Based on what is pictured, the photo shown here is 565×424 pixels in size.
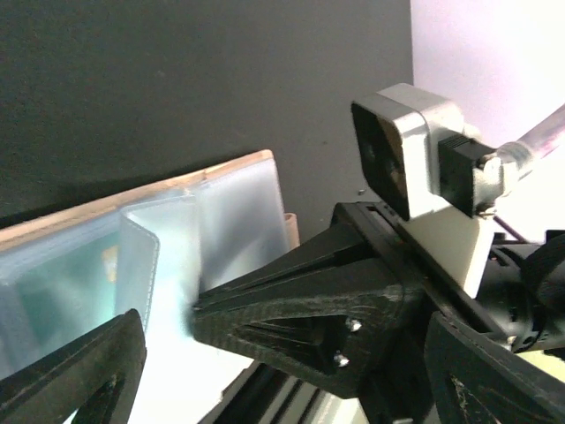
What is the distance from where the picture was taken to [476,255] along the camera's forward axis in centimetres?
12.4

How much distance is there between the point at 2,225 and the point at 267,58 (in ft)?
0.51

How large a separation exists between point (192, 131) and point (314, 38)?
150mm

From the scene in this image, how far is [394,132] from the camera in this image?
0.11 metres

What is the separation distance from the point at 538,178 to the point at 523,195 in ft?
0.12

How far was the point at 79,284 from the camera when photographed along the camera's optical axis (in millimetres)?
98

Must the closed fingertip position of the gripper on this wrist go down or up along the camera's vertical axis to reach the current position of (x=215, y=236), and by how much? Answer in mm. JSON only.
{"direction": "up", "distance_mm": 24}

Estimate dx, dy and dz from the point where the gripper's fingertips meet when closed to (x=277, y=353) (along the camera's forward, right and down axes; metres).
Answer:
(0.047, -0.003, 0.024)

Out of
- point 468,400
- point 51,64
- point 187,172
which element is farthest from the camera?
point 187,172

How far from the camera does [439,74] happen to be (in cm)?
62.5

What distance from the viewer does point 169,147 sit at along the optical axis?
0.14 m

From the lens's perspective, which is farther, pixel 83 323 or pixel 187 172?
pixel 187 172

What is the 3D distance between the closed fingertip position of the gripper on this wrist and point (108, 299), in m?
0.06

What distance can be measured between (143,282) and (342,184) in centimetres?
22.5

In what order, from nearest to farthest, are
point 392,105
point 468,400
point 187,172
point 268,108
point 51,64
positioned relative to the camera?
point 468,400 < point 51,64 < point 392,105 < point 187,172 < point 268,108

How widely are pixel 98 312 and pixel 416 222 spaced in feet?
0.41

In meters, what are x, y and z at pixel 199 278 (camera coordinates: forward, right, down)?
(0.140, -0.034, 0.026)

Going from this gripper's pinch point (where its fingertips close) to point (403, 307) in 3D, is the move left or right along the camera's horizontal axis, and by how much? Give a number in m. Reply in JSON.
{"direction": "right", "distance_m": 0.044}

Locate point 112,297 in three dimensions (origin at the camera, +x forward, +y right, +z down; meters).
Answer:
(0.107, -0.053, 0.026)

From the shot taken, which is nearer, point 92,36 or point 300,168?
point 92,36

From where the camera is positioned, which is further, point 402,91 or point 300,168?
point 300,168

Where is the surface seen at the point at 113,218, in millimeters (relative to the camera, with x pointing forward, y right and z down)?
(108, -53, 1)

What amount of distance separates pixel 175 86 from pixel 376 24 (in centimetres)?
33.1

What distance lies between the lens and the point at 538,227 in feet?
2.05

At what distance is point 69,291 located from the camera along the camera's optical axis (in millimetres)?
96

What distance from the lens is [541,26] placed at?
1.762ft

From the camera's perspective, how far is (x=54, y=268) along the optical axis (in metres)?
0.09
